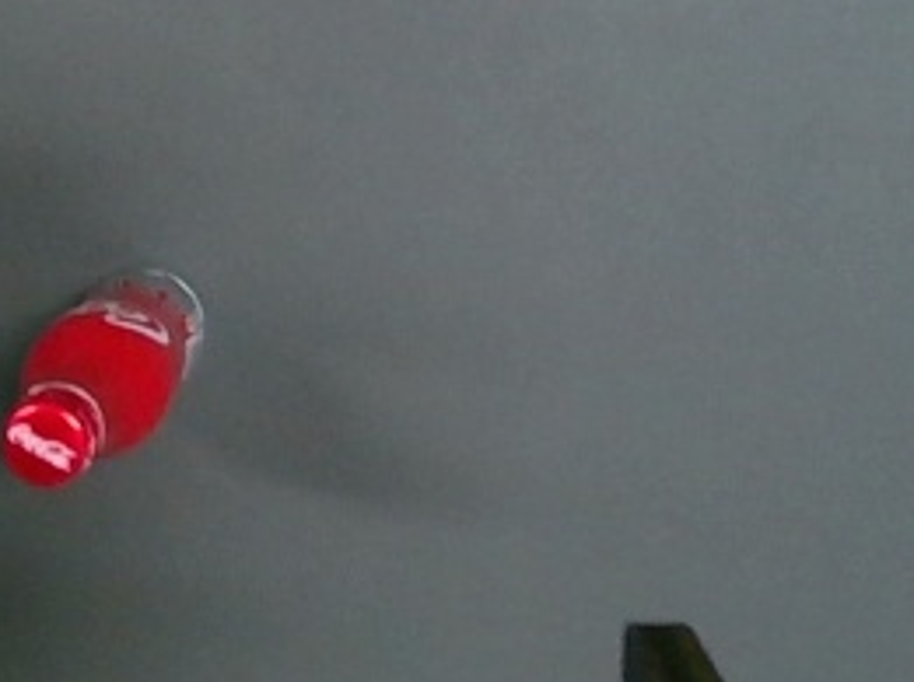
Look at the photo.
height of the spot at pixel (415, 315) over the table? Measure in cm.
Its height is 0.0cm.
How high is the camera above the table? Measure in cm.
It's 58.1cm up.
